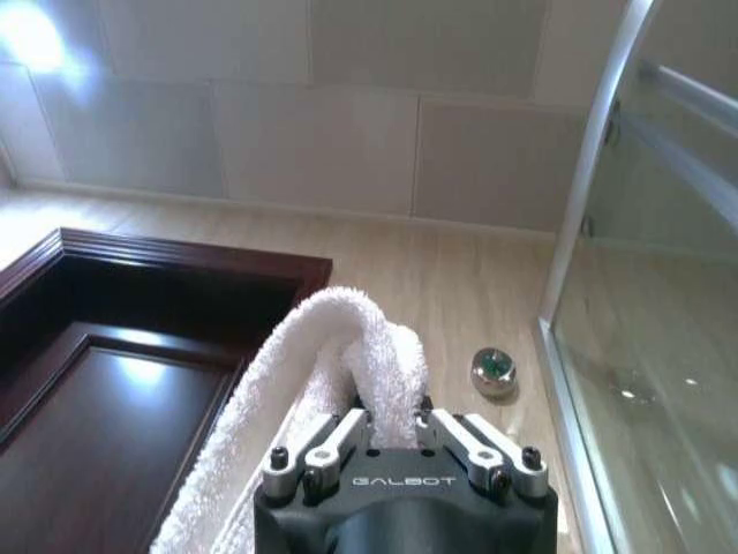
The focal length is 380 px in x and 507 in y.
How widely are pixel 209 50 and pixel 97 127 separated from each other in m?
0.481

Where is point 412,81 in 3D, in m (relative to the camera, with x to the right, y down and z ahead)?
(0.107, -0.408, 1.004)

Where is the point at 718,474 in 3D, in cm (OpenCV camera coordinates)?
(38.7, 16.0, 41.5)

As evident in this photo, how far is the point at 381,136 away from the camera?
1.083 meters

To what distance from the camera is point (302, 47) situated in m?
1.019

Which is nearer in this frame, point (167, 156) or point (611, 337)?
point (611, 337)

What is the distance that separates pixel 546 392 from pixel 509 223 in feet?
1.575

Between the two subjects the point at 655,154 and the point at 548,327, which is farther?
the point at 548,327

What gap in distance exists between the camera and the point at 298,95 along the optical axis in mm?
1075

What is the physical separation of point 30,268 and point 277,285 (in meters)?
0.654

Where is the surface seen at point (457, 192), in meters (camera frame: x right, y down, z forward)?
(0.251, -0.203, 1.108)

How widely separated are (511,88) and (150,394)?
3.445 feet

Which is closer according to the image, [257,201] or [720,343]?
[720,343]

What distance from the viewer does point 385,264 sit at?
1032 millimetres

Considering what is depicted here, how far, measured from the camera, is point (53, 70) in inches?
45.98

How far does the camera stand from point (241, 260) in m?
1.013

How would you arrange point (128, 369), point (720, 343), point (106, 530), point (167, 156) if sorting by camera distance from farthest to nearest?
1. point (167, 156)
2. point (128, 369)
3. point (106, 530)
4. point (720, 343)

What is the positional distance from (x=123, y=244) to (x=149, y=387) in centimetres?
37.4

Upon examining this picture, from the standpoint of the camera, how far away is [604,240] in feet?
2.245

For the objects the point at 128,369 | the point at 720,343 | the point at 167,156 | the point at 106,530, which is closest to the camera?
the point at 720,343

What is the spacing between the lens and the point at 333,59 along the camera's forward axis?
1018 millimetres

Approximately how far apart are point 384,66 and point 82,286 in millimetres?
975

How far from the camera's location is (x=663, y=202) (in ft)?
1.661
